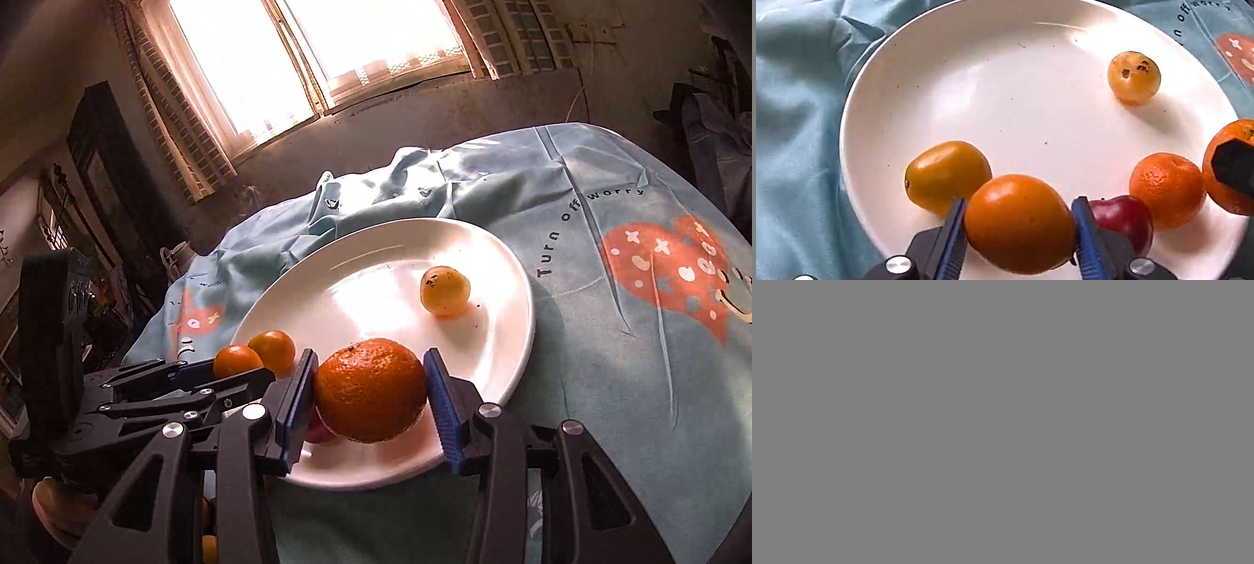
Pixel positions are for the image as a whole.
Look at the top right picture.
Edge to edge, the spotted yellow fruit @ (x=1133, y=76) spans 1.5 in.
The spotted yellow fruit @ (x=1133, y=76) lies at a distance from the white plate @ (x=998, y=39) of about 4.2 in.
